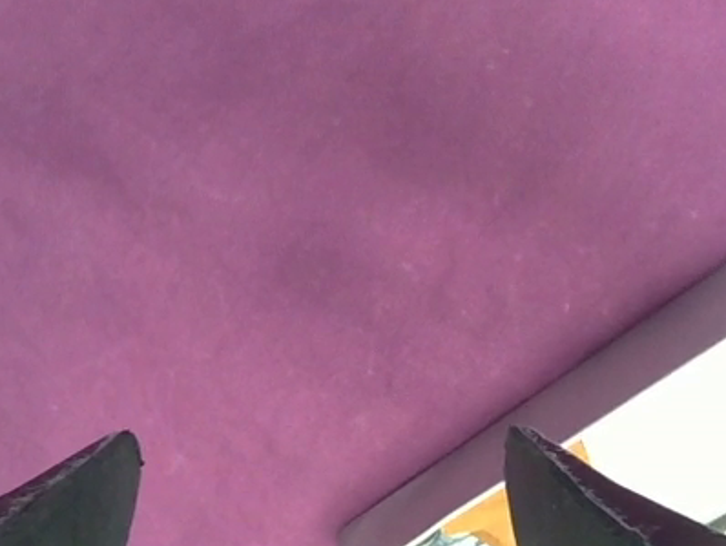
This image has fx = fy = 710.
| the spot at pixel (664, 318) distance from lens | 8.4 in |
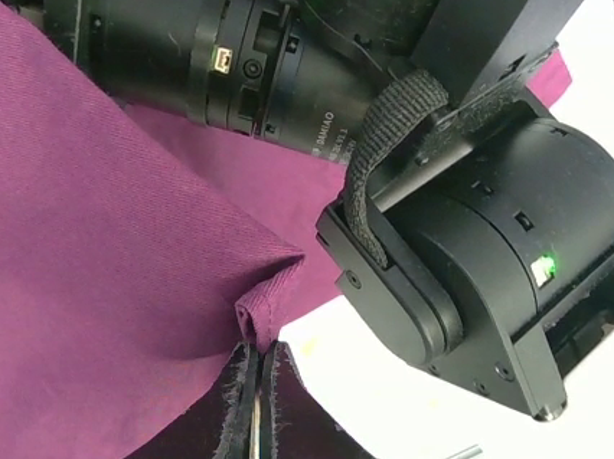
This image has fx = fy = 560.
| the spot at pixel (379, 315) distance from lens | 6.6 in |
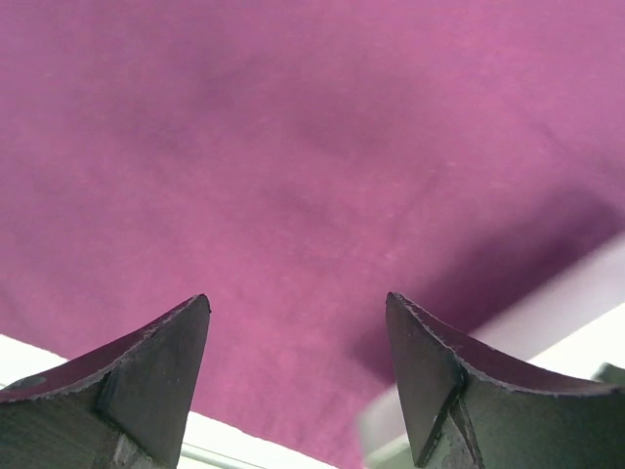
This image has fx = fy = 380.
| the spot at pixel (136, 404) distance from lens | 3.4 in |
